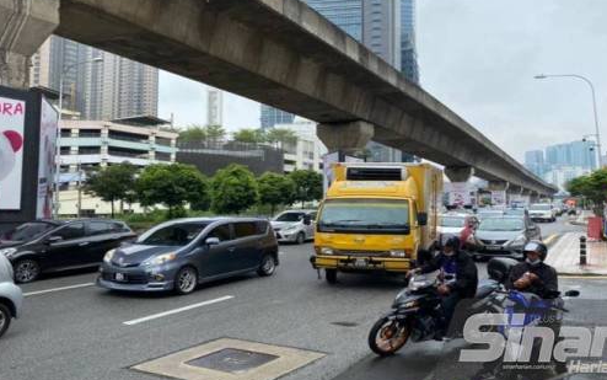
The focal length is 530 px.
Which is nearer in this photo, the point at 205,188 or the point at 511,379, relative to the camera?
the point at 511,379

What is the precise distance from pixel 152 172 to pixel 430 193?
30.2m

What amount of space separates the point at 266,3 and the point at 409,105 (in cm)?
1444

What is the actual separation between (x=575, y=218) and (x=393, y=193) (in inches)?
2066

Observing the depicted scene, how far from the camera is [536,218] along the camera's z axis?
161 feet

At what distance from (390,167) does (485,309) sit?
7.56m

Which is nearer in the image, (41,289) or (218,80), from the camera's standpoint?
(41,289)

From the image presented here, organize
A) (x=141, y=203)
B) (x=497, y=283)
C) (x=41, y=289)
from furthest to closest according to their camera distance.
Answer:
(x=141, y=203) > (x=41, y=289) > (x=497, y=283)

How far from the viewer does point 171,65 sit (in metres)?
16.7

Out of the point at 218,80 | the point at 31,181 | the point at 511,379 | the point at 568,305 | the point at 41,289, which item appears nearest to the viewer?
the point at 511,379

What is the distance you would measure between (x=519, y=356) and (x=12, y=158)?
13577 millimetres

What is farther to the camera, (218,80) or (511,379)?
(218,80)

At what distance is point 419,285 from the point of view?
6.36 meters

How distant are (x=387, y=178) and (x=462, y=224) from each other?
860 cm

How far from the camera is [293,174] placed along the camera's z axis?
60.7 meters

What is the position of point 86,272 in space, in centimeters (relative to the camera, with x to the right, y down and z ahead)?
(-589, 223, 1466)

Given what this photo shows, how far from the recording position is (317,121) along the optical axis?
26.2 meters

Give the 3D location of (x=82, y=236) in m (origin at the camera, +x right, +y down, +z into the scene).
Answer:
(-5.93, 1.25, 14.49)

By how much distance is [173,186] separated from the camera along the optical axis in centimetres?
4003

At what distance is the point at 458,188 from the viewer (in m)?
49.2

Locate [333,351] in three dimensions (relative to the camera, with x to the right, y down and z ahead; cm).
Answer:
(39, 205, 678)

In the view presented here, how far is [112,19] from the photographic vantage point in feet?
41.5

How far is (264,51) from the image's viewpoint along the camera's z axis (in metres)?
17.3
